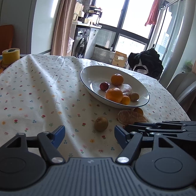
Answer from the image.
(1) The white bowl near (96,72) and the brown fruit near (101,124): distance (inches)?
Solution: That's roughly 8.1 inches.
(2) The point at (108,140) and the point at (167,181): distance (inches)?
Solution: That's roughly 6.5 inches.
(3) The point at (6,112) and the point at (106,58): distance (inches)?
Solution: That's roughly 112.1 inches.
(4) The point at (50,10) and the point at (97,33): distance (inches)?
Solution: That's roughly 77.2 inches.
(5) Is the gap between the camera and the brown fruit near (101,124) smaller than 5 inches? True or false?
Solution: False.
(6) I'm trying to figure out if the point at (108,140) or the white bowl near (96,72) is closer to the camera. Which?
Solution: Closer: the point at (108,140)
(7) Please tell me the depth of the point at (6,112) as seen from the camera. Give it in inches.
Solution: It's about 6.5 inches away.
(8) In this photo, does the point at (115,53) lie less than 200 inches from the point the shot was taken from? True or false?
Solution: True.
